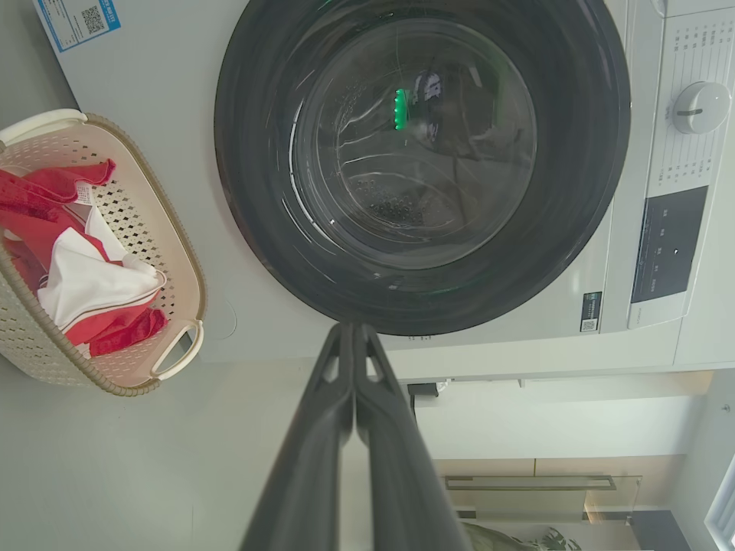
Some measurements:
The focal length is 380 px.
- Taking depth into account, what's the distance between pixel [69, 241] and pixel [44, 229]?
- About 1.4 inches
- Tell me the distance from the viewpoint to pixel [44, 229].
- About 14.3 inches
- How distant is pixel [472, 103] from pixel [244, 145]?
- About 10.0 inches
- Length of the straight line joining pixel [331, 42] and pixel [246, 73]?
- About 3.7 inches
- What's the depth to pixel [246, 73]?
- About 14.6 inches
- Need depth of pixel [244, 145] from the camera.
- About 15.8 inches
